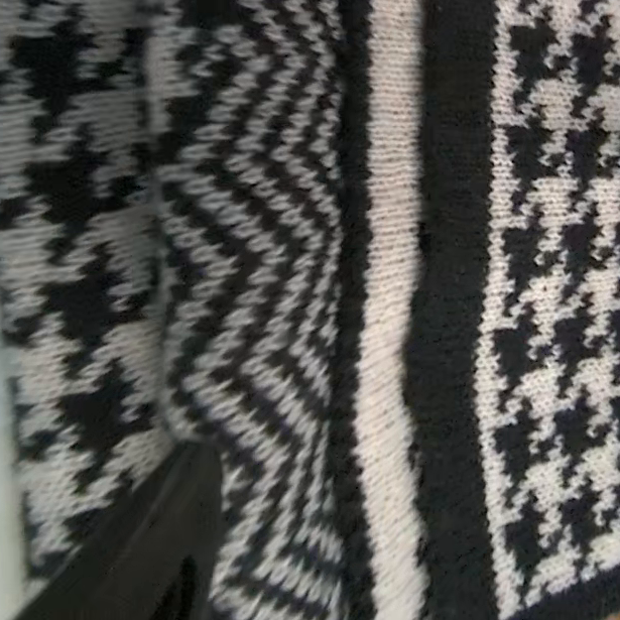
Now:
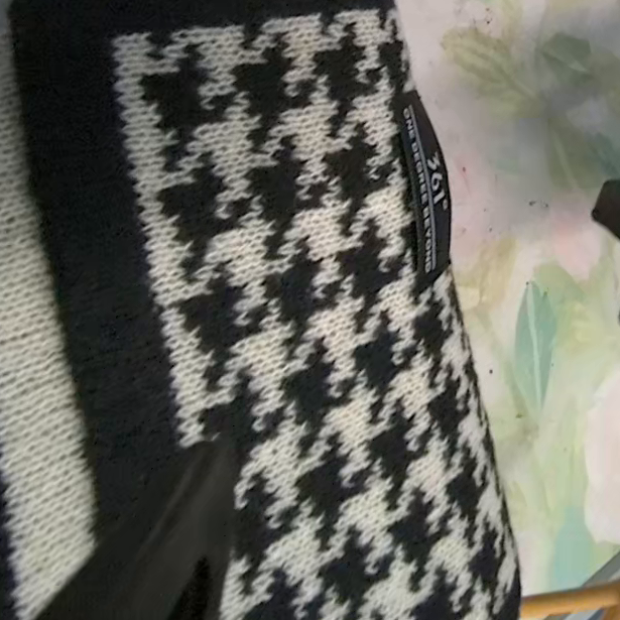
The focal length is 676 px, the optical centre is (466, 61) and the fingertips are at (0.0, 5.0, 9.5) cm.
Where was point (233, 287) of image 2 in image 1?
[544, 129]
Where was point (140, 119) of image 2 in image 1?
out of view
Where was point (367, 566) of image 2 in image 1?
[589, 428]
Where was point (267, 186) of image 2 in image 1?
[584, 52]
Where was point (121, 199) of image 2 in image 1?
[485, 21]
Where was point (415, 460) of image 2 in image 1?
out of view
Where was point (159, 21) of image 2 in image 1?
out of view
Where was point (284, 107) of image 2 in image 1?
out of view
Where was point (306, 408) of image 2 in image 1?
[574, 261]
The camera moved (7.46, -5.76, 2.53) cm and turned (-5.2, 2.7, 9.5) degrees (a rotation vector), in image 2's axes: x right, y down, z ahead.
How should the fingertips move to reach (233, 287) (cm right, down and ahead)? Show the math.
Match in image 1: (544, 129)
Lens distortion: small
With the camera's turn undone = (544, 129) rotated by (5.2, -2.7, -9.5) degrees = (517, 56)
Parallax in x = 517 - 233 = 284 px
Pixels from centre = 517 - 466 = 51 px
Depth = (focal length × move right - pixels from centre × move ahead) / parallax = (676 × 7.46 - 51 × 2.53) / 284 = (5042.96 - 129.03) / 284 = 4913.93 / 284 = 17.3 cm
Right of the camera ≈ -5.9 cm
Down from the camera ≈ 5.4 cm
Offset = (right, down, depth) - fingertips = (-5.9, 5.4, 17.3) - (0.0, 5.0, 9.5) = (-5.9, 0.4, 7.8) cm
Between the fingers? no
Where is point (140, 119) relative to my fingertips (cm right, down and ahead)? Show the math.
Match in image 1: out of view, so can't triangulate
Depth ≈ 16.3 cm
Right of the camera = (x - centre x) × depth / focal length = (140 - 466) × 16.3 / 676 = -7.9 cm
Down from the camera = (y - centre y) × depth / focal length = (119 - 61) × 16.3 / 676 = 1.4 cm
Offset = (right, down, depth) - fingertips = (-7.9, 1.4, 16.3) - (0.0, 5.0, 9.5) = (-7.9, -3.6, 6.8) cm
Between the fingers? no
